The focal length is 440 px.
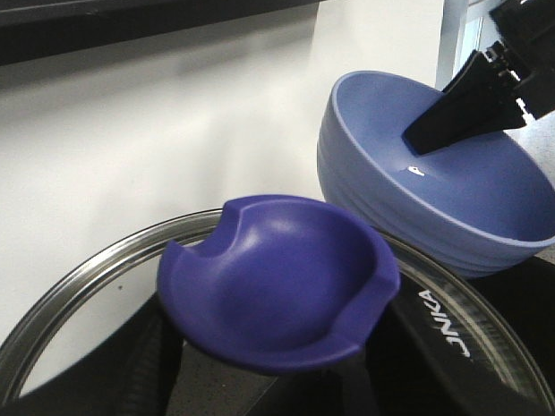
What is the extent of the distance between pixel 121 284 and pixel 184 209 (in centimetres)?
22.5

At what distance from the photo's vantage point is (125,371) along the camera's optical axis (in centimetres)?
7.5

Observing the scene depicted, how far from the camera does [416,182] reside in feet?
1.027

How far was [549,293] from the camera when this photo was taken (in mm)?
312

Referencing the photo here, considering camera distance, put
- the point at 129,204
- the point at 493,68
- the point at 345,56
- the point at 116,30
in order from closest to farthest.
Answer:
1. the point at 116,30
2. the point at 493,68
3. the point at 129,204
4. the point at 345,56

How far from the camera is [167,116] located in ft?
1.152

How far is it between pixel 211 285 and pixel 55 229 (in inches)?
9.36

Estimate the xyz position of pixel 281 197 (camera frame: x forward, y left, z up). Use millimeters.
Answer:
(129, -1, 3)

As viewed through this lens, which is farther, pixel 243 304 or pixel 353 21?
pixel 353 21

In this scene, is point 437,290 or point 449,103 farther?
point 449,103

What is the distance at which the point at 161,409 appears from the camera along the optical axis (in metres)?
0.094

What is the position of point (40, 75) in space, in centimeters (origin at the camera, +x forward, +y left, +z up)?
(26.6, 14.3, 8.0)

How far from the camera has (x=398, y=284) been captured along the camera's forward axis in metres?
0.101

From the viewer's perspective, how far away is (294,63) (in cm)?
46.0

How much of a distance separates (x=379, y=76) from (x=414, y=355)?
0.236 m

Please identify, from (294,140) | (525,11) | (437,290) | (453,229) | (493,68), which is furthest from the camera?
(294,140)

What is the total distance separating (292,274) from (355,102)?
0.199 metres

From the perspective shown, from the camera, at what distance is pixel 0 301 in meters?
0.286

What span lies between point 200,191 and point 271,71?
5.59 inches

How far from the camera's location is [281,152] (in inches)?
19.22

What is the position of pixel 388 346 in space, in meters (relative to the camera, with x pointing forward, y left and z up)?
(0.097, -0.024, -0.030)
